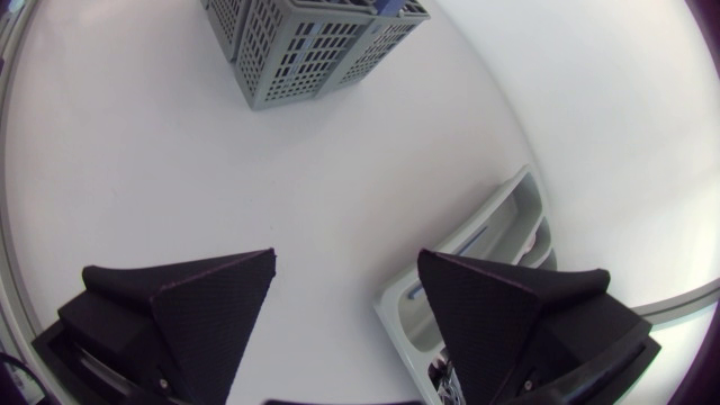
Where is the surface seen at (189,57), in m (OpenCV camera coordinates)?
(-0.157, -0.129, 0.190)

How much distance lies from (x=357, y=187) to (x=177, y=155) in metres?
0.164

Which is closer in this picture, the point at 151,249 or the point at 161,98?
the point at 151,249

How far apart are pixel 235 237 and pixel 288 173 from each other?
0.230 ft

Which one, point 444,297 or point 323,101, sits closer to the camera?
point 444,297

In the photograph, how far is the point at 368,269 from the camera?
226mm

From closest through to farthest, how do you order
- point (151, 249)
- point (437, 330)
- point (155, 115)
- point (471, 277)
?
point (471, 277)
point (151, 249)
point (155, 115)
point (437, 330)

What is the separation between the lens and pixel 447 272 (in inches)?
3.09

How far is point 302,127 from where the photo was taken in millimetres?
231

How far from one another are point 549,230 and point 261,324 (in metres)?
0.459

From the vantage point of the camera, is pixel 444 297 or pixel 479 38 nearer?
pixel 444 297

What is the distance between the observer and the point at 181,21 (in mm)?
191

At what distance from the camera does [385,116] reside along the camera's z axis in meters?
0.289

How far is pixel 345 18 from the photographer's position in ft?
0.450

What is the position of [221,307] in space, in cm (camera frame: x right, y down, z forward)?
(-3.7, 3.4, 6.2)

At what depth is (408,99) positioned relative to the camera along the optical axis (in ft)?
1.055

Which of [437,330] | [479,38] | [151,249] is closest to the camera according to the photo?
[151,249]

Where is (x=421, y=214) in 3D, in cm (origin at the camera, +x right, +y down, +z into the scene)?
(7.9, 2.7, 27.5)

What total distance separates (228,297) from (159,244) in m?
0.130

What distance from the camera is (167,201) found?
158 millimetres

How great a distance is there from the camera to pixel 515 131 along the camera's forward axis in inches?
20.02

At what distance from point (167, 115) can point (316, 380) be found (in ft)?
0.850

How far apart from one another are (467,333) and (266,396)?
0.182m
